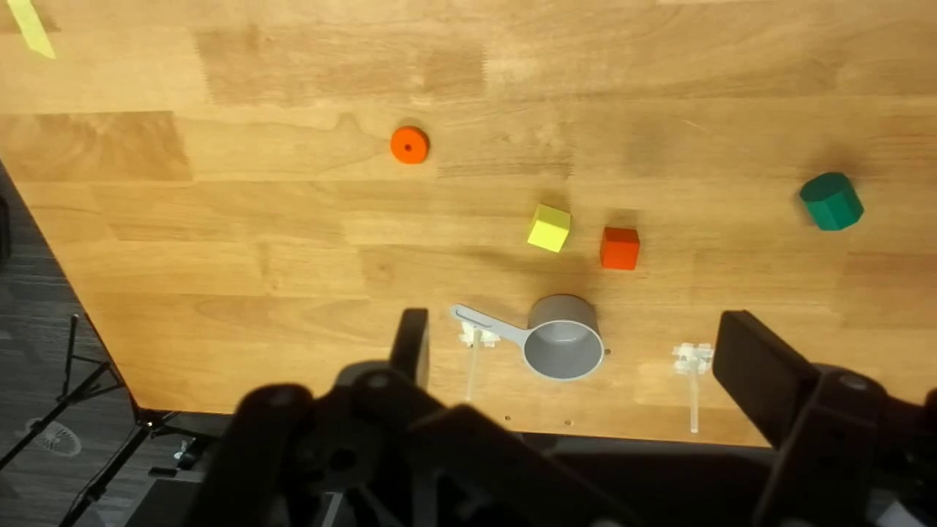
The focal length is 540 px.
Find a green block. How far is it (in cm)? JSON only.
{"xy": [828, 192], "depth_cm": 47.2}
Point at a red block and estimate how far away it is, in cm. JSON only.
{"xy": [619, 238], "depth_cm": 53.3}
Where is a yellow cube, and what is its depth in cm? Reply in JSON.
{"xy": [547, 235], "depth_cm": 53.3}
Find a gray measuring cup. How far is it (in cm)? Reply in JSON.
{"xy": [561, 345], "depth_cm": 62.5}
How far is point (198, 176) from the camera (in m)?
0.577
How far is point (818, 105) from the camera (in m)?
0.463
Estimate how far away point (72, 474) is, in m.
2.336
